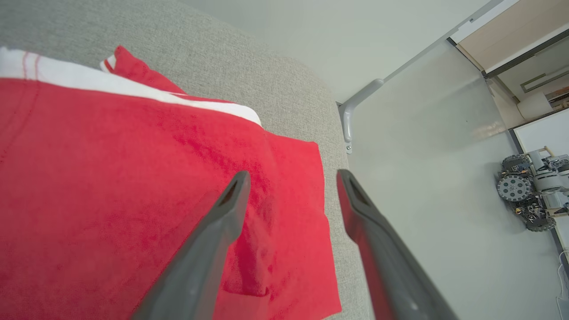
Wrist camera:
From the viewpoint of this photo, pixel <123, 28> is 181 millimetres away.
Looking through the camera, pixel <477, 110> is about 2328 millimetres away.
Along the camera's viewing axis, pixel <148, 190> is 135 millimetres out.
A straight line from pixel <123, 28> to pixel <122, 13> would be 19 millimetres long.
